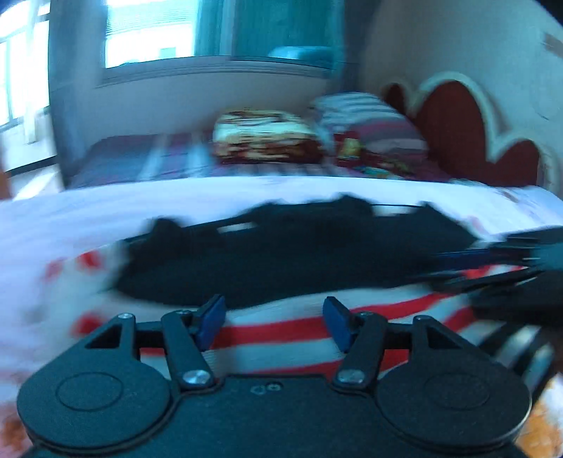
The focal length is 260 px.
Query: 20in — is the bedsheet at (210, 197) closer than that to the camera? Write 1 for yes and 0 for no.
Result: 1
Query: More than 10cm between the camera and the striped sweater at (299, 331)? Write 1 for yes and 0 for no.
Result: 1
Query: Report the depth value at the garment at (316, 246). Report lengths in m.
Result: About 0.229m
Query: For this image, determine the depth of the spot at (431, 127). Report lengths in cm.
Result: About 127.1cm
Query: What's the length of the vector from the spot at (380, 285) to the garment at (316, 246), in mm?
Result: About 68mm
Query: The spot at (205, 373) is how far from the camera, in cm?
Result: About 6.3cm
